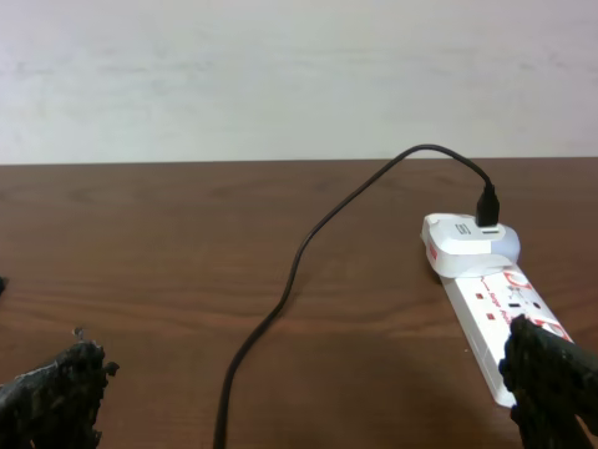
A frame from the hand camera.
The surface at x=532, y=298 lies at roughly 317mm from the camera.
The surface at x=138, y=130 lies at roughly 599mm from the camera.
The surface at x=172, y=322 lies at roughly 336mm from the camera.
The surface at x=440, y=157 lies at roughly 613mm from the camera.
